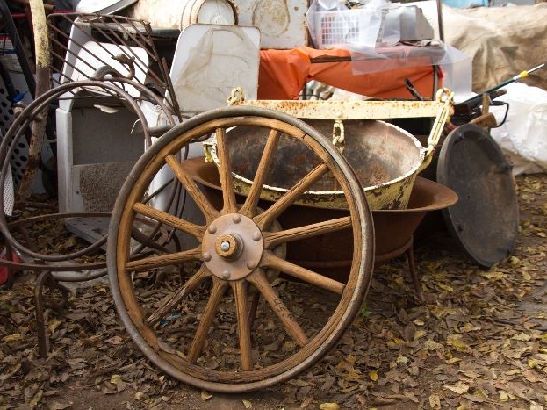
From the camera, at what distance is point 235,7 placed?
162 inches

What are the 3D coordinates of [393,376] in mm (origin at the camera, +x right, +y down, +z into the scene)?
(557, 792, 2771)

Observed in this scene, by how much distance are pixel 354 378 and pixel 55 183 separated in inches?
119

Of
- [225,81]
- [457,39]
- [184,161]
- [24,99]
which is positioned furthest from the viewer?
[457,39]

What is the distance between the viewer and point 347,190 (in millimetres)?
2347

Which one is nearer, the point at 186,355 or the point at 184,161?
the point at 186,355

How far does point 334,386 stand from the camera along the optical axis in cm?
267

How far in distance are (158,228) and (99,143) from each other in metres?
1.38

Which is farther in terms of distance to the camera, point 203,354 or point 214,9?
point 214,9

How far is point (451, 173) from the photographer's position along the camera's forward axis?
3856 mm

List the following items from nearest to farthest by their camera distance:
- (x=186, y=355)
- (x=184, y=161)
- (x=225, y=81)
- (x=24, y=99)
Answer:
1. (x=186, y=355)
2. (x=184, y=161)
3. (x=225, y=81)
4. (x=24, y=99)

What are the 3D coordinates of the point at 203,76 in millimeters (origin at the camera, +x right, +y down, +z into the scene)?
(-437, -797, 3742)

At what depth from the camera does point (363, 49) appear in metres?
4.89

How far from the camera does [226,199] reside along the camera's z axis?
8.31ft

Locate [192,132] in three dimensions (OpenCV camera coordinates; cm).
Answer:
(-35, -31, 258)

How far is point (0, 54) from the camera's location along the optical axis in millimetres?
4662

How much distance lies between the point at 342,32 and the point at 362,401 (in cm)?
344

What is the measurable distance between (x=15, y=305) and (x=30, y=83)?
2.01 meters

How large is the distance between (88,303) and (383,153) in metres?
1.87

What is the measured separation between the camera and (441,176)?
3.65m

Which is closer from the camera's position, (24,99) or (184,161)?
(184,161)

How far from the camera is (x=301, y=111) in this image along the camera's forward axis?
349 cm

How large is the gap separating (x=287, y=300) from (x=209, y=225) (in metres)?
1.05
